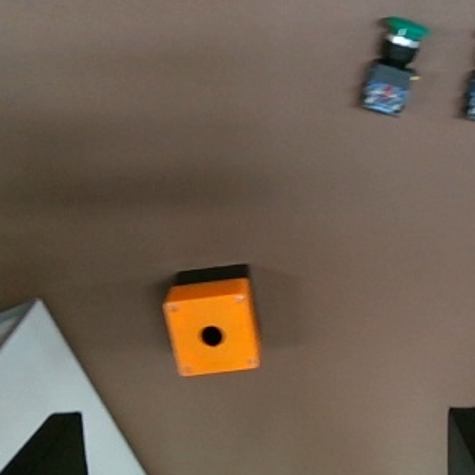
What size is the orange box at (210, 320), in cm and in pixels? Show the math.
Physical size ~ 10.2 cm
Endpoints: (203, 268), (218, 374)
Size in the image = sqrt((218 - 203)**2 + (374 - 268)**2) = 107 px
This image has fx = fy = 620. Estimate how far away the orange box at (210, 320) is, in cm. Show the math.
Distance from the camera = focal length * physical size / size in the image = 620 * 10.2 / 107 = 59.1 cm
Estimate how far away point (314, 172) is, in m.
0.576
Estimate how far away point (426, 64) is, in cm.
54.5
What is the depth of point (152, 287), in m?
0.612
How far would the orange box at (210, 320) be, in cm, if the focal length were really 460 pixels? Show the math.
Distance from the camera = focal length * physical size / size in the image = 460 * 10.2 / 107 = 43.9 cm
